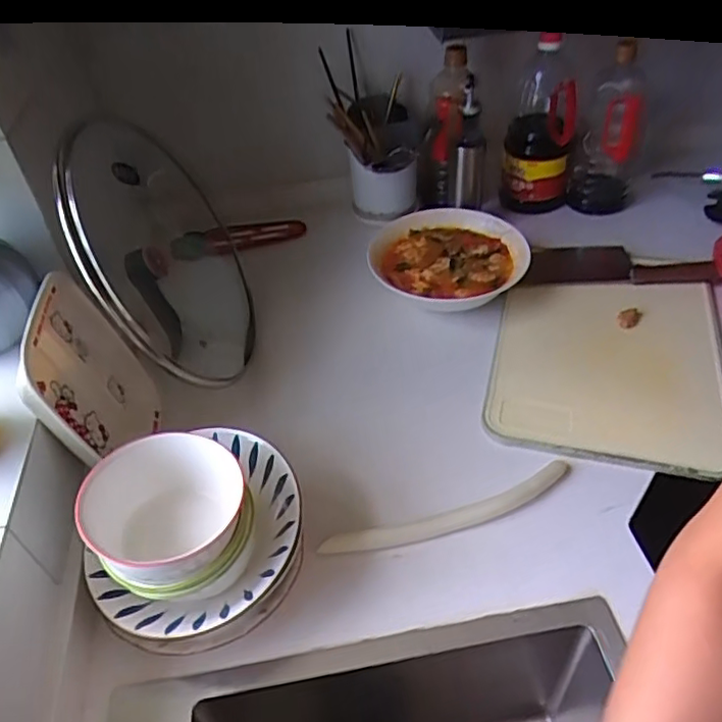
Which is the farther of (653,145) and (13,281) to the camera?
(653,145)

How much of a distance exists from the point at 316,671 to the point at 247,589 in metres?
0.09

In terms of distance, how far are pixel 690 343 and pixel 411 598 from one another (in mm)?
481

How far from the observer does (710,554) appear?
0.38 m

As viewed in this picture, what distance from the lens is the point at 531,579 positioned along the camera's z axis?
585mm

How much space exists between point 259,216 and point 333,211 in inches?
5.07

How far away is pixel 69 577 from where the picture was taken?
0.57m

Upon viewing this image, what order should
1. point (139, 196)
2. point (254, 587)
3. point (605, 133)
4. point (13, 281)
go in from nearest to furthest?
point (254, 587) → point (13, 281) → point (139, 196) → point (605, 133)

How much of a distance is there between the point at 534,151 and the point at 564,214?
0.12 meters

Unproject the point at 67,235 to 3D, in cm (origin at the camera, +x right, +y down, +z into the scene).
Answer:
(-28.6, -12.3, 60.2)

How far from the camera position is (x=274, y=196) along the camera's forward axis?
1058 millimetres

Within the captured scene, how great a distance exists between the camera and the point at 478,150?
876 mm

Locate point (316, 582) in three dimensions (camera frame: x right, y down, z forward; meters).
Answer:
(-0.043, 0.216, 0.601)

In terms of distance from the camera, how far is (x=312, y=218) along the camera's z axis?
3.417ft

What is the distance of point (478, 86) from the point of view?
0.83 meters

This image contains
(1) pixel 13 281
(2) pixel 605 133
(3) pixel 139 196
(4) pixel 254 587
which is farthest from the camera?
(2) pixel 605 133

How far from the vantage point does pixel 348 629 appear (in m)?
0.57

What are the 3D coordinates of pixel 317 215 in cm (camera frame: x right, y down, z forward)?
(-7.3, -24.4, 104.0)

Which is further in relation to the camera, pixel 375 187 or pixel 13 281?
pixel 375 187

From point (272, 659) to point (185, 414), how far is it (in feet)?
1.10

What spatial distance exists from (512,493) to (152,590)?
35.8 centimetres

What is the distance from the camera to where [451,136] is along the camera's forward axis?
0.94m
